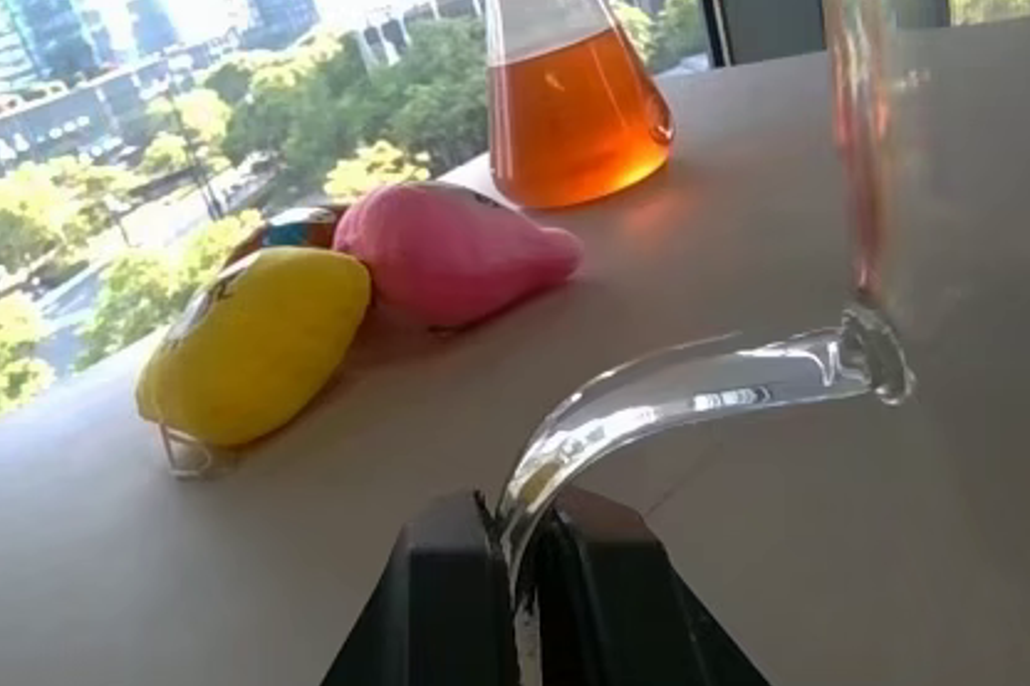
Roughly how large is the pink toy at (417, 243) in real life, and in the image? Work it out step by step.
Real size ~ 8.3 cm
Opposite edges: (346, 213), (533, 293)
Size in the image = sqrt((533 - 346)**2 + (293 - 213)**2) = 203 px
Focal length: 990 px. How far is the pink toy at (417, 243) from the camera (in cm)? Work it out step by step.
Distance = focal length * real size / size in the image = 990 * 8.3 / 203 = 40.5 cm
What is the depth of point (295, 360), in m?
0.36
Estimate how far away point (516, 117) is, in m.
0.49
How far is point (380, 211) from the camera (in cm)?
39.4
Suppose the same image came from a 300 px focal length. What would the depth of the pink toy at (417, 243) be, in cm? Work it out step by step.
Distance = focal length * real size / size in the image = 300 * 8.3 / 203 = 12.3 cm
